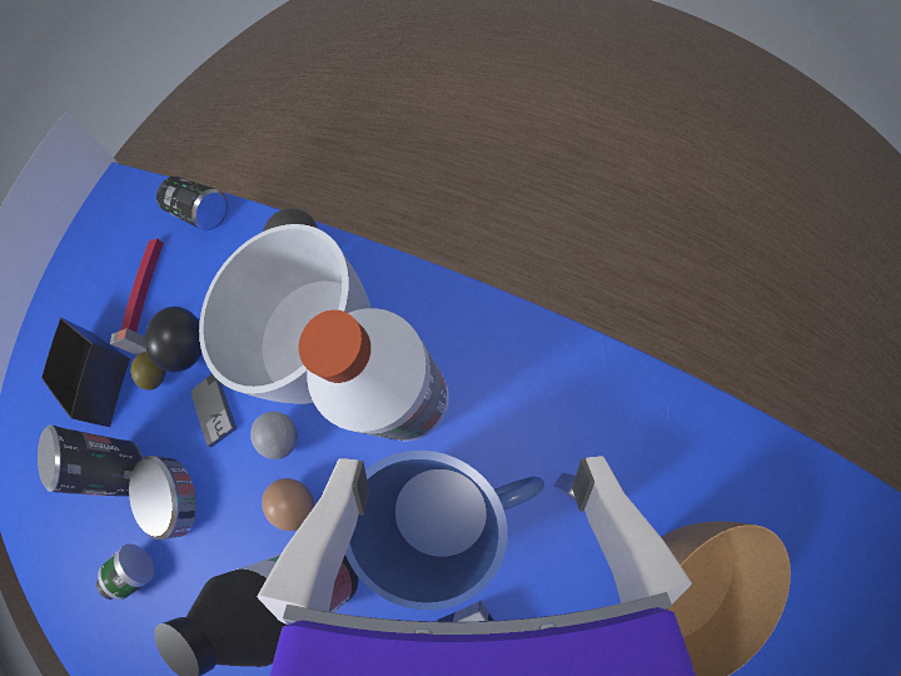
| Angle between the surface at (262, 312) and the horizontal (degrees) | 81° |
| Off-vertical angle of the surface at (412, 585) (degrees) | 6° |
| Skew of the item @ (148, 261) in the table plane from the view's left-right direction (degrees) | 90° |
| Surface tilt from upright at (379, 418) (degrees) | 36° |
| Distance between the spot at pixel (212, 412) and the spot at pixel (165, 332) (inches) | 3.5 inches |
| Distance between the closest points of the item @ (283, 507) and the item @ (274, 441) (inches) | 0.6 inches |
